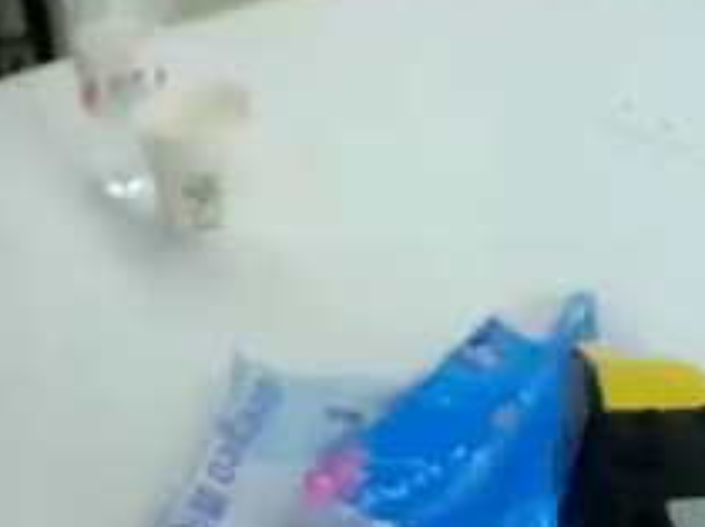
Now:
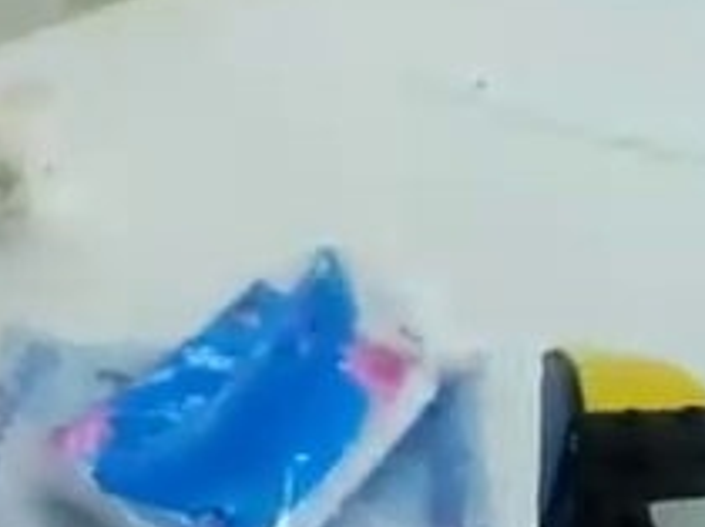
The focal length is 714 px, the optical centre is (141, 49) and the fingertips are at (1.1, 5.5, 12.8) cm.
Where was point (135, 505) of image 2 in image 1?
out of view
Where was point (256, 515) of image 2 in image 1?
out of view
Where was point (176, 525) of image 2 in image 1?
out of view
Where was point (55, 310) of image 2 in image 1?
[265, 337]
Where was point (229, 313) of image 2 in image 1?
[463, 351]
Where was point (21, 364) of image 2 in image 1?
[252, 401]
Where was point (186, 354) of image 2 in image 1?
[421, 393]
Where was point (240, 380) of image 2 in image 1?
[508, 429]
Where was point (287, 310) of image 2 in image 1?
[545, 357]
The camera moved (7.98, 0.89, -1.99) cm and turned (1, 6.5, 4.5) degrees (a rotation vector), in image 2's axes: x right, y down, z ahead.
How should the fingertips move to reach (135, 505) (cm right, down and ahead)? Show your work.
In image 1: out of view, so can't triangulate
Depth ≈ 19.2 cm
Right of the camera ≈ -0.2 cm
Down from the camera ≈ 14.4 cm
Offset = (right, down, depth) − fingertips = (-0.2, 14.4, 19.2) − (1.1, 5.5, 12.8) = (-1.3, 8.9, 6.4) cm
Between the fingers? no
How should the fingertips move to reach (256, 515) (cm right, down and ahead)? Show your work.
In image 1: out of view, so can't triangulate
Depth ≈ 19.5 cm
Right of the camera ≈ 3.8 cm
Down from the camera ≈ 15.2 cm
Offset = (right, down, depth) − fingertips = (3.8, 15.2, 19.5) − (1.1, 5.5, 12.8) = (2.7, 9.7, 6.7) cm
Between the fingers? no
